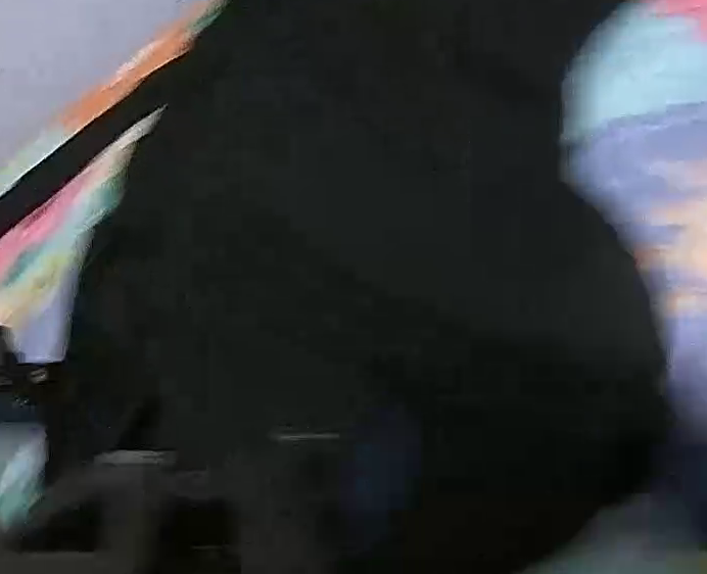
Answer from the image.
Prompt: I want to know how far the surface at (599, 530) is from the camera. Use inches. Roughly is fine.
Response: 5 inches

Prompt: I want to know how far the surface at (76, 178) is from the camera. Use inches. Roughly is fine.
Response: 21 inches

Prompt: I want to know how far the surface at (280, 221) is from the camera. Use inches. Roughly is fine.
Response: 9 inches

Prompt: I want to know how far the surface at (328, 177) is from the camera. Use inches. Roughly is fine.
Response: 9 inches

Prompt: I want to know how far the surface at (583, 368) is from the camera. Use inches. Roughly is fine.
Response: 6 inches

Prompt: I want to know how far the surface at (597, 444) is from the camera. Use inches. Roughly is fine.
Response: 5 inches

